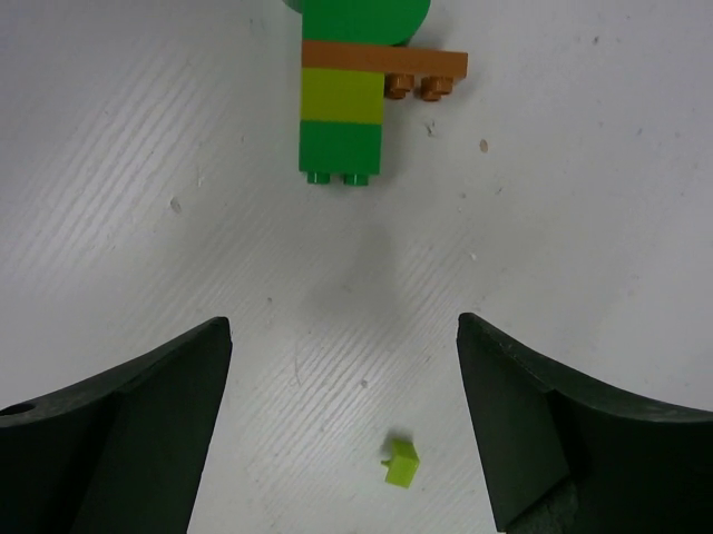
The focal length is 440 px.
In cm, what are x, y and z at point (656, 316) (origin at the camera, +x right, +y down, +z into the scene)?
(15.9, 2.5, 23.2)

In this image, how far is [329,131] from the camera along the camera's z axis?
168 millimetres

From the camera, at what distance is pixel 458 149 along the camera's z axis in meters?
0.205

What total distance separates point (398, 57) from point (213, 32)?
0.082 meters

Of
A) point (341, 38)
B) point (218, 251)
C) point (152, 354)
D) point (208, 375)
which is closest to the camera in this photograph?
point (152, 354)

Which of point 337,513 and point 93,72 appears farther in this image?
point 337,513

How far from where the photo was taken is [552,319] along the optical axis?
22.7 centimetres

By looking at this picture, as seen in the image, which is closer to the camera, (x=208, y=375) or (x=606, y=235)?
(x=208, y=375)

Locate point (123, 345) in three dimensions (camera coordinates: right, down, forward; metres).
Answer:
(-0.113, 0.036, 0.209)

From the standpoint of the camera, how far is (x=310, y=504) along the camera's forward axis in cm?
23.5

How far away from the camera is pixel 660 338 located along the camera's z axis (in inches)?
9.25

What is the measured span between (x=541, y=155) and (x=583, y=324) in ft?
0.298

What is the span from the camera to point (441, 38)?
0.638 feet

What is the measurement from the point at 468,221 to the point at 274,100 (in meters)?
0.105

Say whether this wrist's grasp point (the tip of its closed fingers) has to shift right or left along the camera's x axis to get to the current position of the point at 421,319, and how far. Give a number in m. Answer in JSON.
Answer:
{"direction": "right", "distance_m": 0.036}

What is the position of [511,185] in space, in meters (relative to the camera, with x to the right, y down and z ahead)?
(0.073, -0.041, 0.211)

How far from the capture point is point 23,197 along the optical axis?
192 millimetres

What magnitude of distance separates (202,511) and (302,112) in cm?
20.7

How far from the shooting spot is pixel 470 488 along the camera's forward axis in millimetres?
242

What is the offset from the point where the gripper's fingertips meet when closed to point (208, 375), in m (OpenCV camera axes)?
(-0.039, 0.012, -0.019)

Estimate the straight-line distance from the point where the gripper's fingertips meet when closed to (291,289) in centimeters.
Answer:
6.8

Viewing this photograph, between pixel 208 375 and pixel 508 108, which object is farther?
pixel 508 108

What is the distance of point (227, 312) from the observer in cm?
21.0

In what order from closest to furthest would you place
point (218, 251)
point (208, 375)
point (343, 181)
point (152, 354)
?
point (152, 354), point (208, 375), point (343, 181), point (218, 251)

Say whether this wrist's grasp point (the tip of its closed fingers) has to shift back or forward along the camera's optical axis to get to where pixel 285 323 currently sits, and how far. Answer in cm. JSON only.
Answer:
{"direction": "forward", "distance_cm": 6.5}

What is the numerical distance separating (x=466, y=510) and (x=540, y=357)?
0.182m

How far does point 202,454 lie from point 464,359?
8.4 cm
